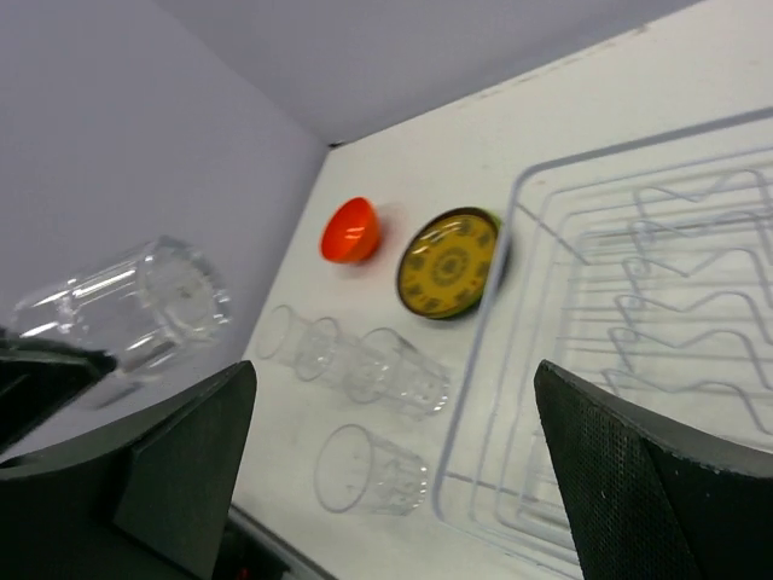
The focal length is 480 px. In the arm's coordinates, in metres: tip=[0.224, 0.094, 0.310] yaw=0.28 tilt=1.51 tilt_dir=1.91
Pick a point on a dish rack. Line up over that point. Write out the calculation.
Dish rack: pixel (637, 241)
Going straight down, the gripper lands at: (685, 505)
Error right in the picture ≈ 0.030 m (as if seen from straight overhead; perspective puts the point's pixel left of the landing spot)
Error up in the picture ≈ 0.229 m
Picture right, in the arm's axes = (cos(yaw), sin(yaw)) = (cos(0.28), sin(0.28)) = (0.961, 0.276)
Picture up, in the arm's axes = (-sin(yaw), cos(yaw)) = (-0.276, 0.961)
Move = error right × picture right + error up × picture up = 0.030 × (0.961, 0.276) + 0.229 × (-0.276, 0.961) = (-0.034, 0.228) m
New position = tip + move = (0.224, 0.094) + (-0.034, 0.228) = (0.190, 0.322) m
Length of the move = √((-0.034)² + 0.228²) = 0.231 m
Lined up before the move (within 0.02 m)? 0.231 ≥ 0.02, so no
